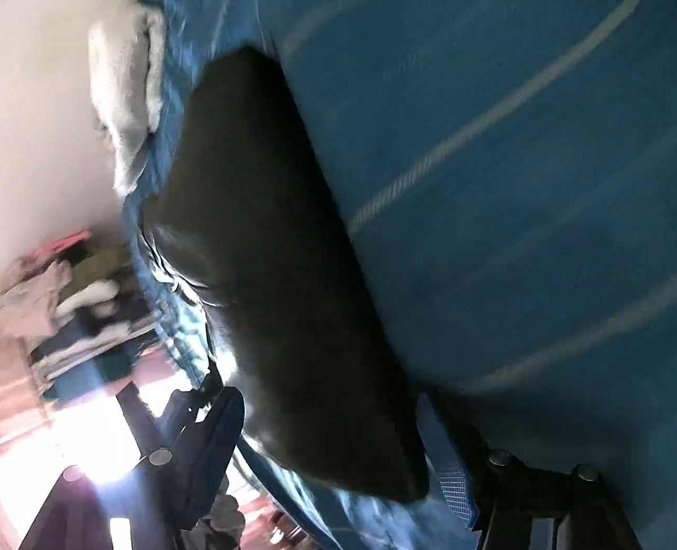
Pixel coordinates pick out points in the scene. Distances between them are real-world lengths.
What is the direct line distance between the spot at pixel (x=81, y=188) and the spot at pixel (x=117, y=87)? around 1.268 m
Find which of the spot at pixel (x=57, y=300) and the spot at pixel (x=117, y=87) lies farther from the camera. the spot at pixel (x=57, y=300)
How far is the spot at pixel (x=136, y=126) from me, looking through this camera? around 0.415 m
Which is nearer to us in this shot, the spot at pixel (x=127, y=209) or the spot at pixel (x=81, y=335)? the spot at pixel (x=127, y=209)
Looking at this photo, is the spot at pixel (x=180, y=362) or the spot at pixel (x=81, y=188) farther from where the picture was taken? the spot at pixel (x=81, y=188)
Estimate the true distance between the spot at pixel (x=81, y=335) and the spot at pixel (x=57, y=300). around 0.256 m
